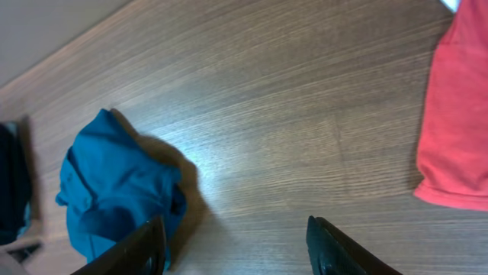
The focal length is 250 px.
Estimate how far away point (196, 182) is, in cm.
36.6
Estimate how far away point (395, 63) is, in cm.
26.8
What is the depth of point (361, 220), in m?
0.278
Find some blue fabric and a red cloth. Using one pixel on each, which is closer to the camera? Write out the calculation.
Blue fabric: pixel (120, 190), depth ≈ 34.1 cm
Red cloth: pixel (453, 145), depth ≈ 24.3 cm
Depths: 24.3 < 34.1
Closer to the camera: red cloth
